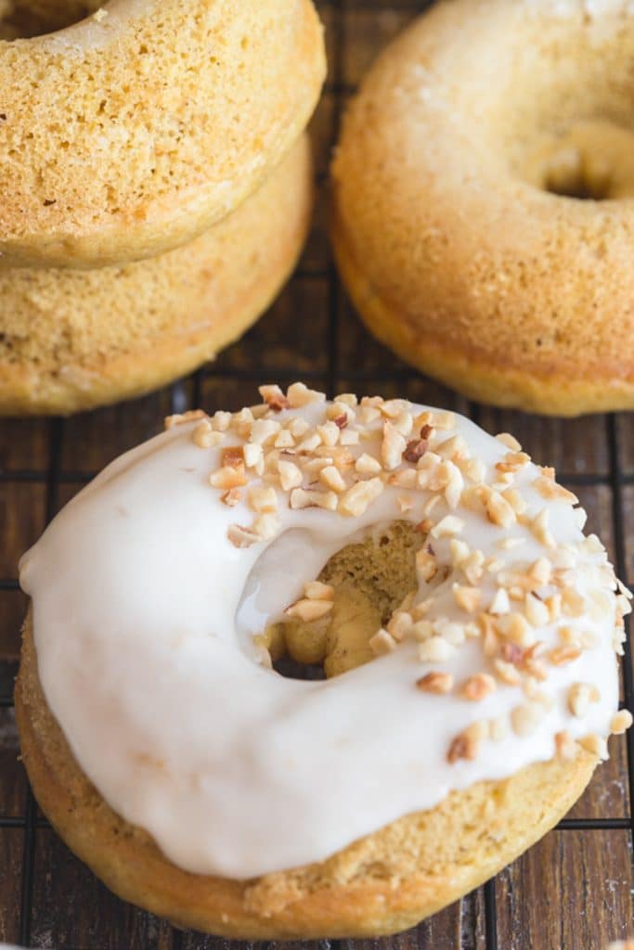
(1) How long is the donut hole near (x=354, y=605), measured along its longest visible side?
[A] 7.0 centimetres
[B] 4.3 centimetres
[C] 2.6 centimetres
[D] 11.5 centimetres
Solution: C
(2) Estimate how far from the lens the donut hole near (x=354, y=605) is.
[A] 27.1 centimetres
[B] 64.2 centimetres
[C] 41.8 centimetres
Solution: A
(3) the white glaze near (x=235, y=712) how wide
[A] 7.3 centimetres
[B] 5.1 centimetres
[C] 3.5 centimetres
Solution: A
(4) What is the true 3D distance from the white glaze near (x=235, y=712) to the donut hole near (x=354, y=605)?
[A] 5.4 centimetres
[B] 3.0 centimetres
Solution: B
